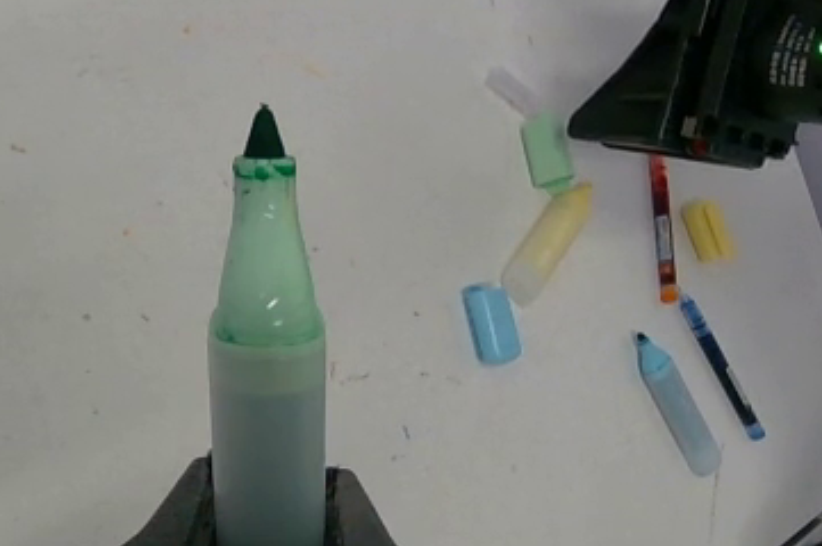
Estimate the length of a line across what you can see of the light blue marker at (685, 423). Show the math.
Physical size: about 10.6 cm
Endpoints: (637, 332), (712, 473)
Apparent size = sqrt((712 - 637)^2 + (473 - 332)^2) = 160 px
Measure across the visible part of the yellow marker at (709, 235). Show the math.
Physical size: about 4.4 cm
Endpoints: (696, 201), (720, 260)
Apparent size = sqrt((720 - 696)^2 + (260 - 201)^2) = 64 px
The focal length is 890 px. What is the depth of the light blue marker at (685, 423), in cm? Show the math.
Distance = focal length * physical size / apparent size = 890 * 10.6 / 160 = 59.0 cm
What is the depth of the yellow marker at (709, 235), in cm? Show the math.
Distance = focal length * physical size / apparent size = 890 * 4.4 / 64 = 61.2 cm
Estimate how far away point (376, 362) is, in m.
0.451
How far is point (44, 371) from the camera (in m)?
0.361
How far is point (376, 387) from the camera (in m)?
0.449
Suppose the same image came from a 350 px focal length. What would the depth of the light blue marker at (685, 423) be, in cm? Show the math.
Distance = focal length * physical size / apparent size = 350 * 10.6 / 160 = 23.2 cm
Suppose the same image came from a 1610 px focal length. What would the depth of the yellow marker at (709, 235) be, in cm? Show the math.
Distance = focal length * physical size / apparent size = 1610 * 4.4 / 64 = 110.7 cm
